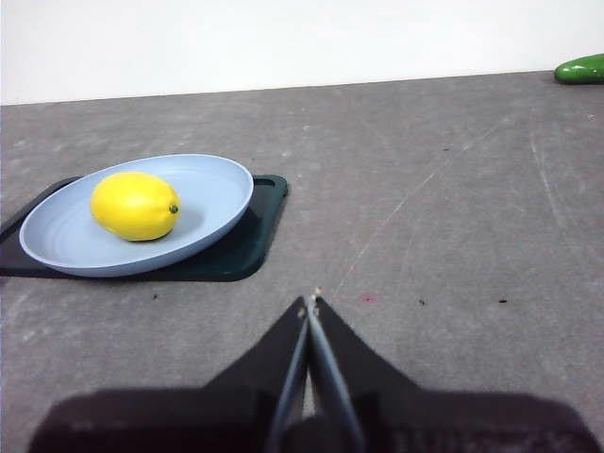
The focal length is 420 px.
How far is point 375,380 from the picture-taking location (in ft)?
0.27

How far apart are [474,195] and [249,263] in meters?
0.22

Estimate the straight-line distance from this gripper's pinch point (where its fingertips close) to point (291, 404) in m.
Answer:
0.03

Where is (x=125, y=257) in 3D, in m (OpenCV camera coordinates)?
(-0.153, 0.027, 0.355)

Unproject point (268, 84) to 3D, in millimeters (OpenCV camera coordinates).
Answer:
(-73, -251, 759)

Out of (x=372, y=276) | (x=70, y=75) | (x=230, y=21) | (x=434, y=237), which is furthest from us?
(x=70, y=75)

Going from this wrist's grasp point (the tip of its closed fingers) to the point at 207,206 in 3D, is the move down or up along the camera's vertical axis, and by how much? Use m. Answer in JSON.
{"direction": "up", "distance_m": 0.048}

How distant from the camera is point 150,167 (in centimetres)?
46.0

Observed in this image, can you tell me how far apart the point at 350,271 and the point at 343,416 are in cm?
24.8

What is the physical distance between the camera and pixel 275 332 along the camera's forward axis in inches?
4.04

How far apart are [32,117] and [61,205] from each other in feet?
1.47

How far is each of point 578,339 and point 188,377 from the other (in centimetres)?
23.7

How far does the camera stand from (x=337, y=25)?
692 millimetres

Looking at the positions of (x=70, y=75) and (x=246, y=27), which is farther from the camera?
(x=70, y=75)

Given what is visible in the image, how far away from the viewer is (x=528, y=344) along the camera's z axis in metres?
0.26

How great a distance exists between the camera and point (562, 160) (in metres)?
0.44

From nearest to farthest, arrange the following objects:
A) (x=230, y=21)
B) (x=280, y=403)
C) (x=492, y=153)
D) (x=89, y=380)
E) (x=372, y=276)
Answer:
(x=280, y=403), (x=89, y=380), (x=372, y=276), (x=492, y=153), (x=230, y=21)

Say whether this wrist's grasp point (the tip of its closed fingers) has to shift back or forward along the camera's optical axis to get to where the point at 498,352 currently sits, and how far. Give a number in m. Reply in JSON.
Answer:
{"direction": "forward", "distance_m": 0.131}

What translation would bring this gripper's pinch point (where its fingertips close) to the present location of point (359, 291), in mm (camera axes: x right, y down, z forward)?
(35, 18, 185)

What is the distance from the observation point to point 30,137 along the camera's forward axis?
0.65 m

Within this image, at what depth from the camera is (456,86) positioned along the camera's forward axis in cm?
67.7

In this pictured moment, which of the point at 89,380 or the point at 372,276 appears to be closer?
the point at 89,380

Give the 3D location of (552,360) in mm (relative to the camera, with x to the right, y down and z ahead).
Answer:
(140, 78, 246)

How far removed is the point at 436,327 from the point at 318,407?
0.18 metres

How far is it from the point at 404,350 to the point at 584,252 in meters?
0.17

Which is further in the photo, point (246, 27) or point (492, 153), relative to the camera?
point (246, 27)

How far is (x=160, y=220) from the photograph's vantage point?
0.34 metres
